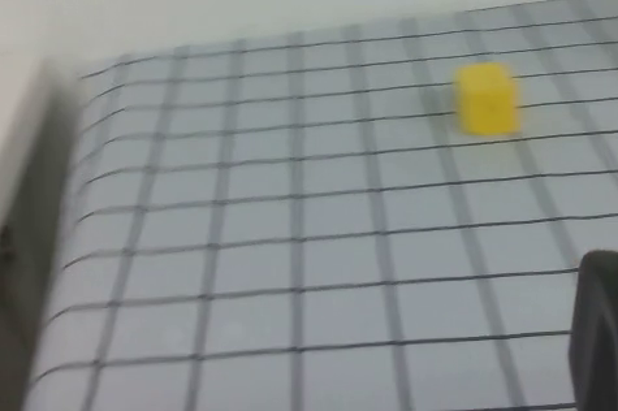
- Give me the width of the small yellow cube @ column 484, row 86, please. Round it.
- 4 centimeters
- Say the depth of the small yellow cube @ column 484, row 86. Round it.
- 51 centimeters
